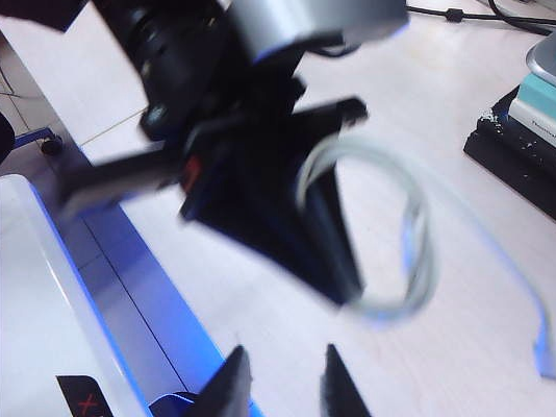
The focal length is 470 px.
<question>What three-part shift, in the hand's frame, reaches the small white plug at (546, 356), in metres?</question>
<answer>0.18 m right, 0.26 m down and 0.20 m forward</answer>
